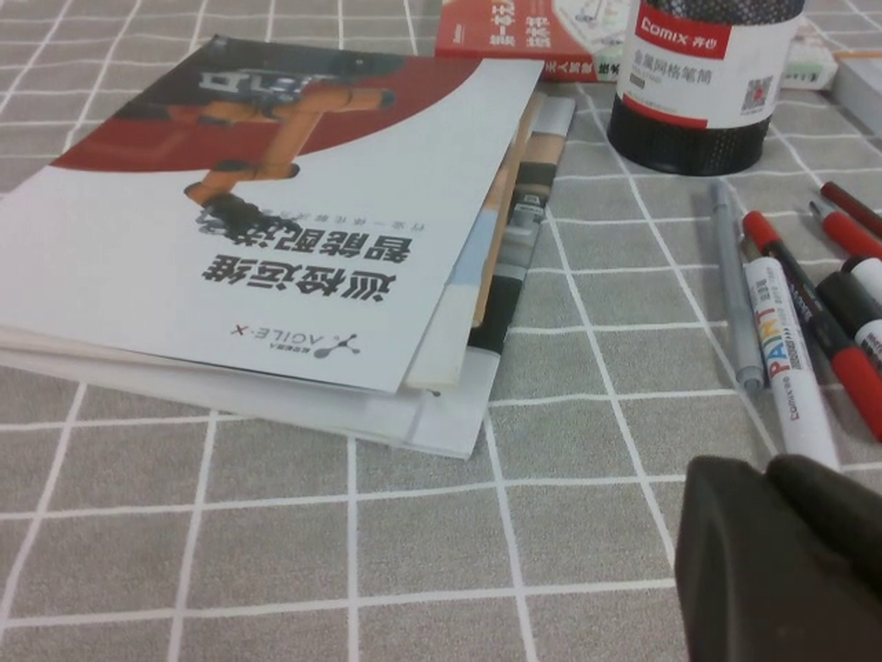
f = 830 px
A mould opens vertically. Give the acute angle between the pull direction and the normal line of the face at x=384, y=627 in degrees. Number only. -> 0
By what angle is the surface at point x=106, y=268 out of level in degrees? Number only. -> 2
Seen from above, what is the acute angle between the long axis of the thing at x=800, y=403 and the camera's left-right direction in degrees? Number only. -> 83
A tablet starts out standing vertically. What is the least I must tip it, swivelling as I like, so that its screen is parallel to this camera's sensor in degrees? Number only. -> 40
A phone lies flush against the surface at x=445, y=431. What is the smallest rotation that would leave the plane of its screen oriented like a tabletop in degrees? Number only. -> 5
